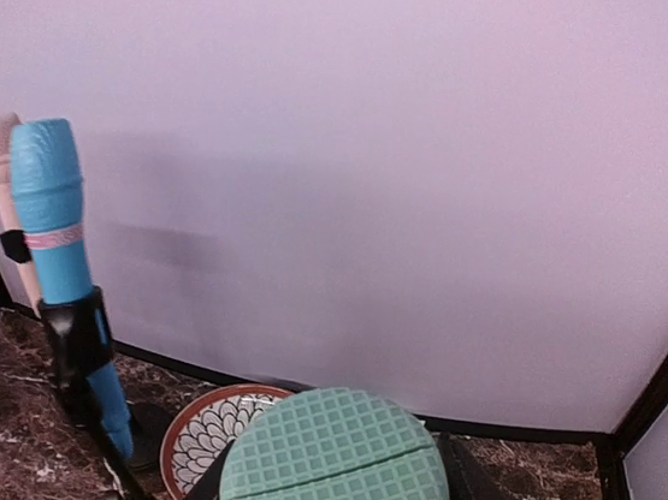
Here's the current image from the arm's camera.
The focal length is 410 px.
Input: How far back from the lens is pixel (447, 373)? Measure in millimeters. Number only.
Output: 481
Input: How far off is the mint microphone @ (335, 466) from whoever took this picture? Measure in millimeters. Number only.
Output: 71
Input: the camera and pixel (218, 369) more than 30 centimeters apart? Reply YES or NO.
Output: YES
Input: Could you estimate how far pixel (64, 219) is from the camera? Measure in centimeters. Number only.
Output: 19.3
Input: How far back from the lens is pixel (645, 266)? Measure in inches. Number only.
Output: 13.7
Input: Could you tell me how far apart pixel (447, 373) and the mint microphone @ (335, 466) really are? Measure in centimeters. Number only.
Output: 44.7
